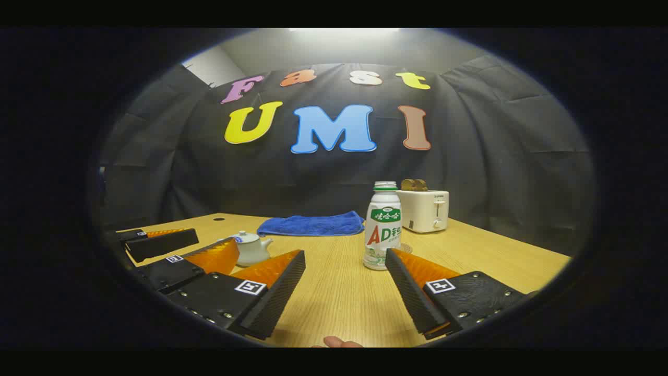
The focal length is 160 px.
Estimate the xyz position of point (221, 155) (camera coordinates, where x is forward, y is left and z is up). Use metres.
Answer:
(0.619, 0.592, 0.268)

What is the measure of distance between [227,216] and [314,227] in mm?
482

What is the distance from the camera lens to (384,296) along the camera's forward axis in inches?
6.86

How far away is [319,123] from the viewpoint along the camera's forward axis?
60.9 centimetres

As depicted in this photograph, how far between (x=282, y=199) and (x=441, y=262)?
63.4 cm

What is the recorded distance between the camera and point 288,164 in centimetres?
64.0

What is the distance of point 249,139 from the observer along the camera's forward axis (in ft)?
2.06

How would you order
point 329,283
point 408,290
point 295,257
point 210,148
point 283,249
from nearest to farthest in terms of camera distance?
point 408,290 < point 295,257 < point 329,283 < point 283,249 < point 210,148

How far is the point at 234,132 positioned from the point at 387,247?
0.87 metres

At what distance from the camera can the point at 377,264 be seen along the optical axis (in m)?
0.25

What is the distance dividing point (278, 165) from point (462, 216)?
0.96 m

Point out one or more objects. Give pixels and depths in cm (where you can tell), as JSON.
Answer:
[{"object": "coaster", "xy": [405, 248]}, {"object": "capped white bottle", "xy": [382, 226], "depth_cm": 24.3}]

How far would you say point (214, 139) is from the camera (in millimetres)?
570

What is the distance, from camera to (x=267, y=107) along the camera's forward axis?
1.979 feet

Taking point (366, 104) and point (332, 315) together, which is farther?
point (366, 104)

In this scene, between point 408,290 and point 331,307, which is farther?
point 331,307

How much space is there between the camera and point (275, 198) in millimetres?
664

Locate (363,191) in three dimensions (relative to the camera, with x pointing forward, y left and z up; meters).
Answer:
(0.644, -0.119, 0.043)
